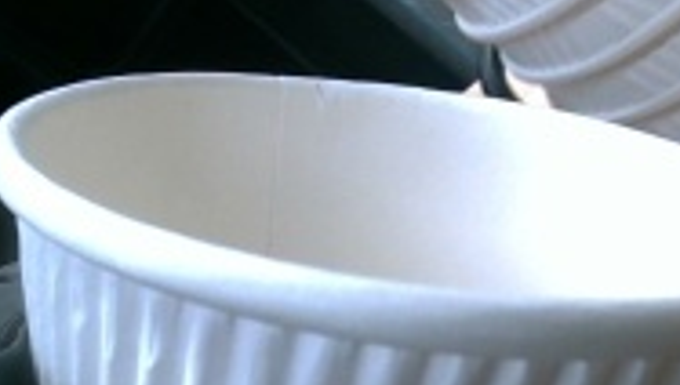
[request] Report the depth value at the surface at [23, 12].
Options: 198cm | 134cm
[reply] 134cm
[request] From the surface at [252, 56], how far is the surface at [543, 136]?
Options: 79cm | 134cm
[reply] 134cm
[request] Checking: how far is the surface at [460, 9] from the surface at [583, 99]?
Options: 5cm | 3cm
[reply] 3cm
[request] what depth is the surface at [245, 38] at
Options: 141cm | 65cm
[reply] 141cm
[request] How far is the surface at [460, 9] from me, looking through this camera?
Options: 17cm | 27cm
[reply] 17cm
